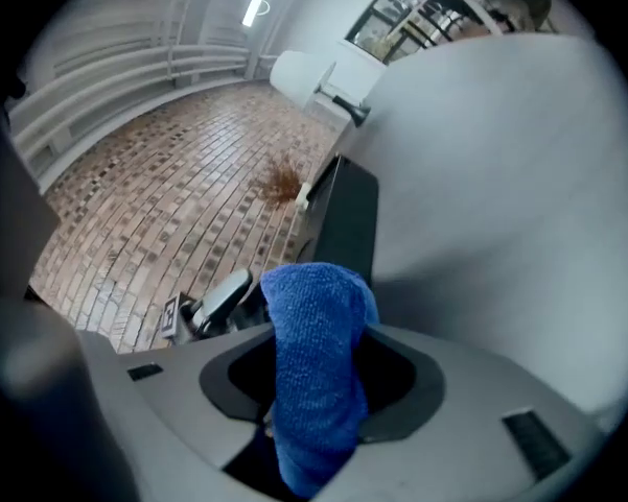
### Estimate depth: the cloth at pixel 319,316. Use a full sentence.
The z-distance from the camera to the cloth at pixel 319,316 is 8.1 centimetres.

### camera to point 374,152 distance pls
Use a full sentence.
Seen from the camera, point 374,152 lies at a depth of 29.3 centimetres.

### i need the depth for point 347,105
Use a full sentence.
By my estimate, point 347,105 is 44.5 centimetres from the camera.

